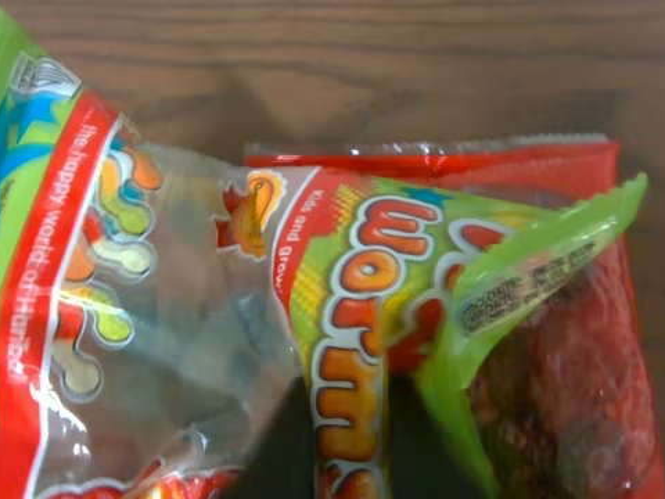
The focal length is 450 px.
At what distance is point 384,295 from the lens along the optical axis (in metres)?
0.085

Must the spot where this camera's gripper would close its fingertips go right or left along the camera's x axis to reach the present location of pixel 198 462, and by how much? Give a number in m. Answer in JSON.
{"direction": "left", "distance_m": 0.029}

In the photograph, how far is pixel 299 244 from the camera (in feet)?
0.305

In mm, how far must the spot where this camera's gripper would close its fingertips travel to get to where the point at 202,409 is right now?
30

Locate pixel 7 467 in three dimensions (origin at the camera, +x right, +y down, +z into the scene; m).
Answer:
(-0.066, 0.044, 0.092)

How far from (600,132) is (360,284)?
125 millimetres

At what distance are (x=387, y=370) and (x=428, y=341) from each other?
10 mm

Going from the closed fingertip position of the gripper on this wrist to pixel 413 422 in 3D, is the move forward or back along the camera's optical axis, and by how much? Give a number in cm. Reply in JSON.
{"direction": "back", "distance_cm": 2.4}

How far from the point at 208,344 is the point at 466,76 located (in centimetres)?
13.2

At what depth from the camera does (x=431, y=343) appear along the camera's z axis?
0.287ft

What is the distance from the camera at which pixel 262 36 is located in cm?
17.3

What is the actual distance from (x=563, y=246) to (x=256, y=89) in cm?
12.3

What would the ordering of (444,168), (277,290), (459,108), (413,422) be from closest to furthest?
(413,422) → (277,290) → (444,168) → (459,108)

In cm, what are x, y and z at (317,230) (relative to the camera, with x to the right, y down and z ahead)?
(-0.3, -0.4, 9.4)

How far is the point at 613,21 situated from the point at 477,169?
0.114 meters

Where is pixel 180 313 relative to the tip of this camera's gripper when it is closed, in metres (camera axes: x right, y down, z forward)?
(-0.036, -0.020, 0.005)

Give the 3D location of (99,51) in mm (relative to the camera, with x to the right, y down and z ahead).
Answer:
(-90, -76, 174)

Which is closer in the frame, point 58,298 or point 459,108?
point 58,298

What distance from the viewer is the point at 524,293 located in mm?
85

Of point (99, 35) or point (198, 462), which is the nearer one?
point (198, 462)

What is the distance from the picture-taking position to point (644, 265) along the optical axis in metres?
0.142

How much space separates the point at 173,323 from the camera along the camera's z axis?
0.099 m

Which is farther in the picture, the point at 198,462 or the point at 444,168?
the point at 444,168

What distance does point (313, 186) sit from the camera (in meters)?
0.100

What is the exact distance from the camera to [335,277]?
87 mm

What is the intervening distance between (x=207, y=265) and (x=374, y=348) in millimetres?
45

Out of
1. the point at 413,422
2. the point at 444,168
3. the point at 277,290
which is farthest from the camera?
the point at 444,168
